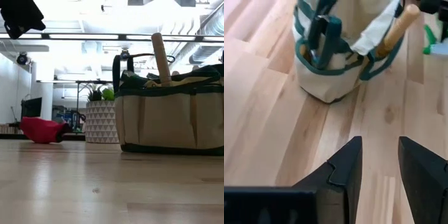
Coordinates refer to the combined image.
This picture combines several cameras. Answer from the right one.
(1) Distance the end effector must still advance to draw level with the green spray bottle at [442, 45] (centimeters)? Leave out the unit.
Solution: 36.3
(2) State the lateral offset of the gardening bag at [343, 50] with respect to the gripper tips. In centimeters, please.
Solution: left: 3.3
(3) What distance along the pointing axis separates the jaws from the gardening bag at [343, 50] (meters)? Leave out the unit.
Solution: 0.152
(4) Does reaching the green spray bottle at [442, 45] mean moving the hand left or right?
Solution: right
